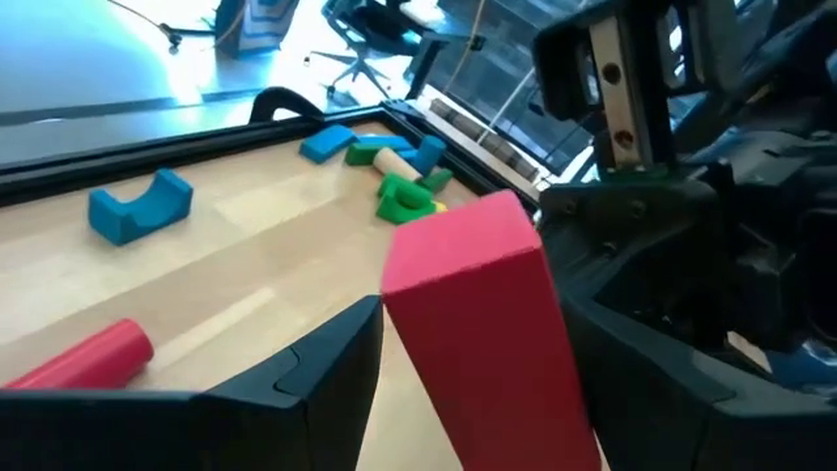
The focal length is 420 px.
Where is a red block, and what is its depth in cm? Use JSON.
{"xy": [483, 326], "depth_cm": 7.8}
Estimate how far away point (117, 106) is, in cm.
175.3
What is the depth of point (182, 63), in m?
2.247
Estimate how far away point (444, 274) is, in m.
0.074
